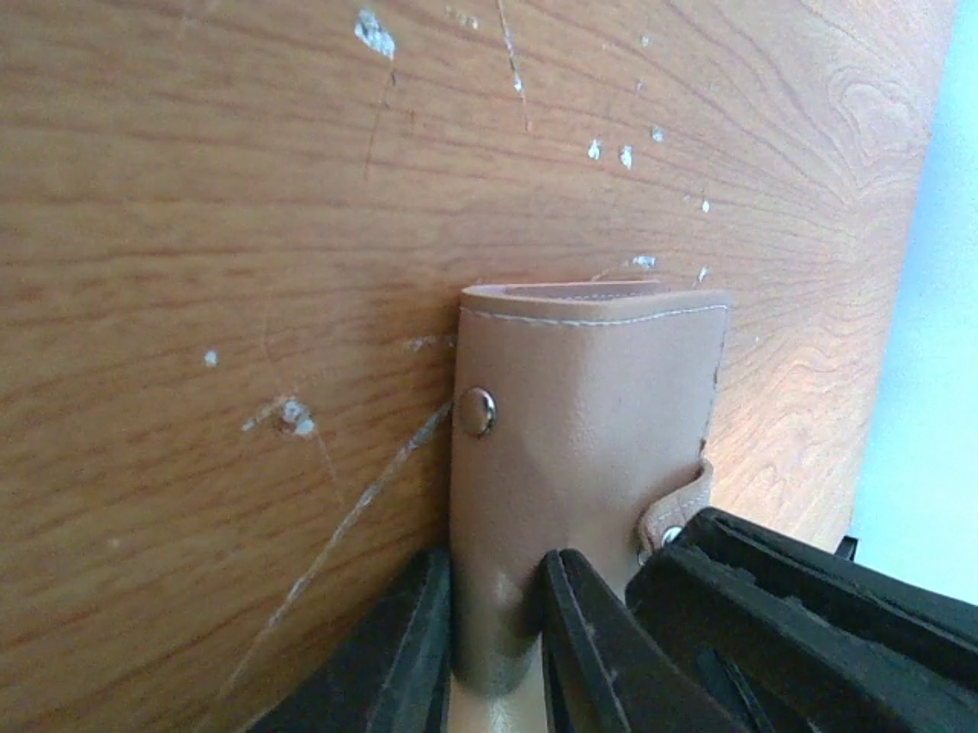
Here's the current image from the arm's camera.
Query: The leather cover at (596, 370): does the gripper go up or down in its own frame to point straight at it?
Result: You'd move up.
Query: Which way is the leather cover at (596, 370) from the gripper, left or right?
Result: From what I can see, right.
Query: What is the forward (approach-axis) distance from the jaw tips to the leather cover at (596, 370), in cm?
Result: Roughly 0.6cm ahead of the tips.
